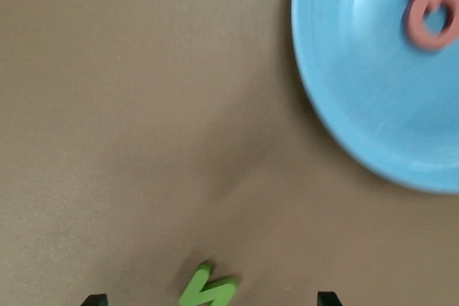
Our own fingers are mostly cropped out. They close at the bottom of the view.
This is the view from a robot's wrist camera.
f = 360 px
(1) Lateral shift needed to align the end effector with the blue plate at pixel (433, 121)?
Options: right by 13.1 cm | left by 13.1 cm
Solution: right by 13.1 cm
(2) Is moving up or moving down in the wrist cam view what aims the gripper at the blue plate?
Options: down | up
Solution: up
(3) Does the TCP fall short of the blue plate after 3 cm along its heading?
Options: No | Yes
Solution: Yes
